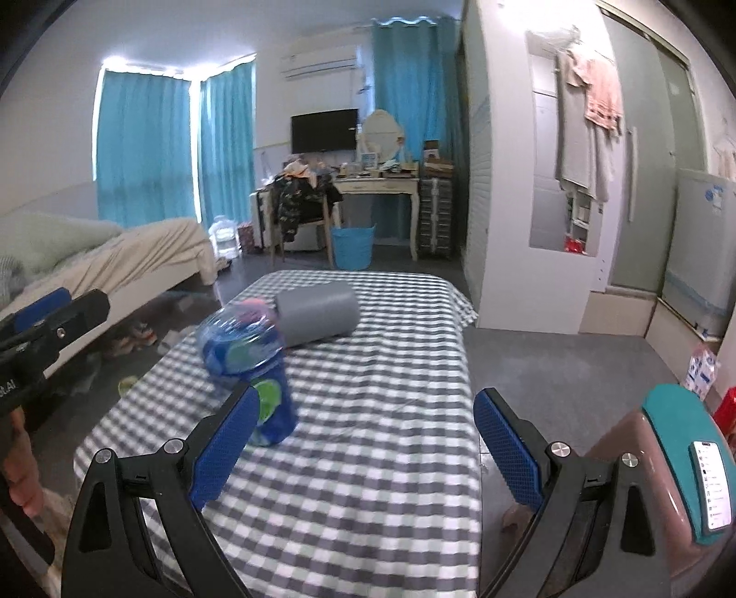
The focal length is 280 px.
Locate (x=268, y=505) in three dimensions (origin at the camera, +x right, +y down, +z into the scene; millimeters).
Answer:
(-73, 143, 161)

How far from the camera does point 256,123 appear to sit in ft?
8.253

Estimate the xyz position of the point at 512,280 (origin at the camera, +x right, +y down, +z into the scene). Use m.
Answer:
(0.666, -0.134, 1.195)

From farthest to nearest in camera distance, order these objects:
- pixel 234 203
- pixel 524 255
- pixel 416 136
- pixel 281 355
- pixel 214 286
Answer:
pixel 234 203 → pixel 416 136 → pixel 214 286 → pixel 524 255 → pixel 281 355

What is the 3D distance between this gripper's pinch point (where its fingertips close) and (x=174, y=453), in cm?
9.0

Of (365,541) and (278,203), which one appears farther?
(278,203)

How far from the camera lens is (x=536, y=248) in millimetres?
1100

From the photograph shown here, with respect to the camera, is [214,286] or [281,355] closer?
[281,355]

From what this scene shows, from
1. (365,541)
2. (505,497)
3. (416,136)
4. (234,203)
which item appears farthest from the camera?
(234,203)

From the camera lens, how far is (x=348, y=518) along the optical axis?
15.6cm

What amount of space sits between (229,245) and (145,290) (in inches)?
63.06

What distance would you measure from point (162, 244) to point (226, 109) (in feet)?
8.452

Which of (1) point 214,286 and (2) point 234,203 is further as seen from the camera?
(2) point 234,203

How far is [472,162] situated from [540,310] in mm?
1106

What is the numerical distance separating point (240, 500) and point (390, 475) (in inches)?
4.63

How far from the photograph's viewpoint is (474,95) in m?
1.343

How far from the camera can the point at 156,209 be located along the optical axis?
7.936 ft

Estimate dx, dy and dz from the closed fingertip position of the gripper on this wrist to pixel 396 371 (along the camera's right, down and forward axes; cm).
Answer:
(2.9, 3.1, 17.1)

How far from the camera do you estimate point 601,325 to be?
1.182 meters

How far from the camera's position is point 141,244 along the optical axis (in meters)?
1.085

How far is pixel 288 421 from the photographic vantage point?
22.0 centimetres

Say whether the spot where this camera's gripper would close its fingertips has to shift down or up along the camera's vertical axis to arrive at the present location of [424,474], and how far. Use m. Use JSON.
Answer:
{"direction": "down", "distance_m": 0.088}

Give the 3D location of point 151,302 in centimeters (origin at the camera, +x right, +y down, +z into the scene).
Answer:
(-163.5, -5.1, 167.7)

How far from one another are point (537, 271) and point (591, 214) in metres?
0.410

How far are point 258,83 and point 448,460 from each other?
362.6 centimetres

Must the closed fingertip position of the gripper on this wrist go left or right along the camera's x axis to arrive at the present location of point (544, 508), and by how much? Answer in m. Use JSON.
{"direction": "right", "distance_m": 0.041}

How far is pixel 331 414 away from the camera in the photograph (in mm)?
251
